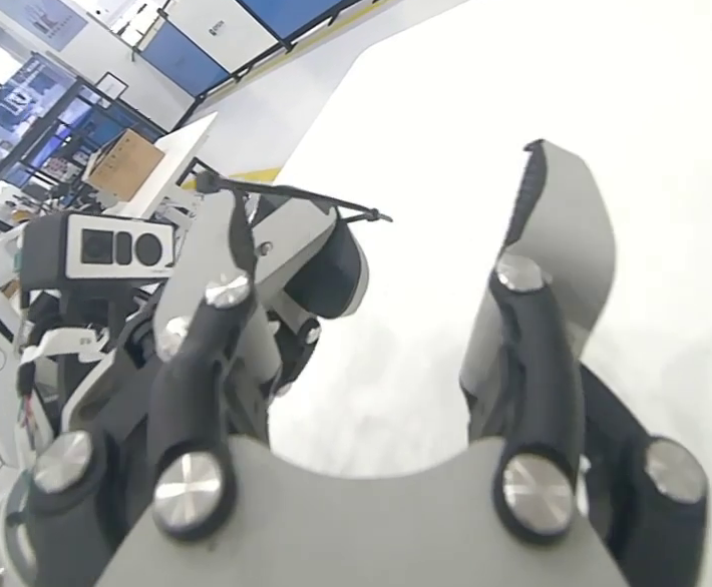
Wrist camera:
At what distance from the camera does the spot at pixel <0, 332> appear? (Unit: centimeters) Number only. 151.9
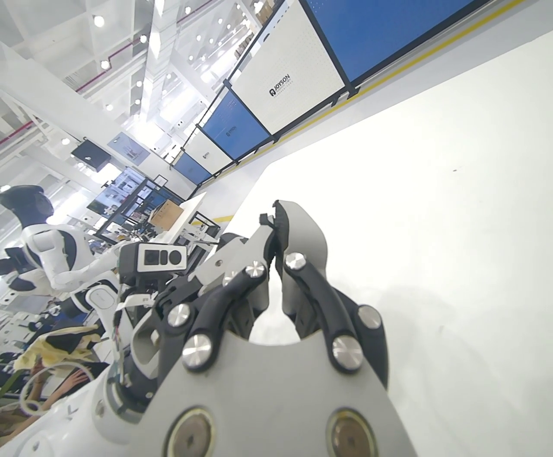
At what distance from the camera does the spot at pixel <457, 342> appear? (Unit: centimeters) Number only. 14.9
